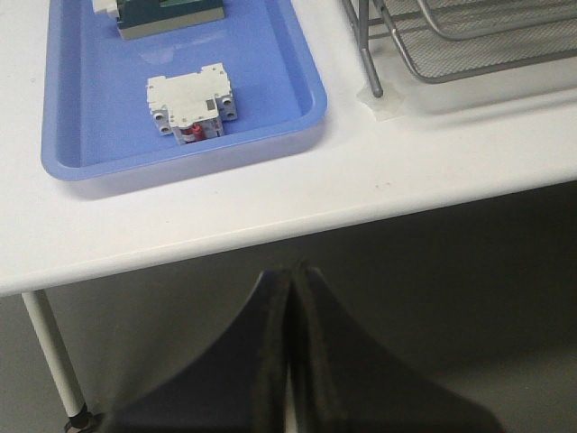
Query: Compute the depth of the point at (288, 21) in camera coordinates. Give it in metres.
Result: About 0.455 metres from the camera.
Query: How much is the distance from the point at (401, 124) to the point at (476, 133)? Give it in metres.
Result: ~0.066 metres
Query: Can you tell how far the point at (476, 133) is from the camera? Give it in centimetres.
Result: Somewhere near 40.2 centimetres.
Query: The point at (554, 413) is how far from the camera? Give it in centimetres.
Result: About 92.1 centimetres.
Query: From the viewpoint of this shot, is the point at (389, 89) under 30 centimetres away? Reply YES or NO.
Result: NO
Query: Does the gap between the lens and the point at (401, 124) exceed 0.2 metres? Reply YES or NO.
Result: YES
